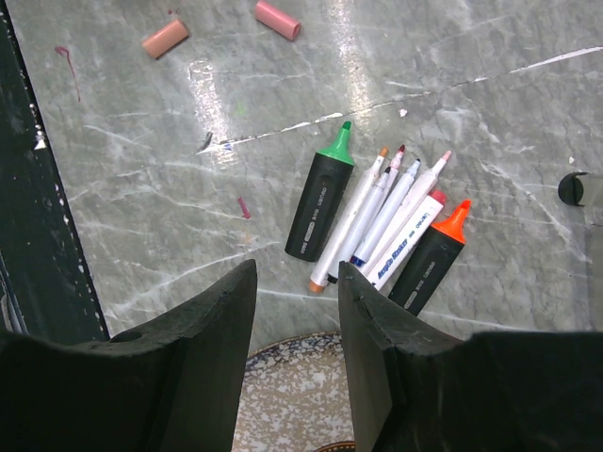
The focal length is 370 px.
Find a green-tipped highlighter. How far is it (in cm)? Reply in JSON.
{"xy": [332, 167], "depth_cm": 24.6}
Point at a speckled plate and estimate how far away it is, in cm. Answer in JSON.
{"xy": [294, 409], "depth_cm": 27.6}
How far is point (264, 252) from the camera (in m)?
0.27
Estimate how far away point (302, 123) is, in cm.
26.0
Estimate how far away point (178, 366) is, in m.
0.07
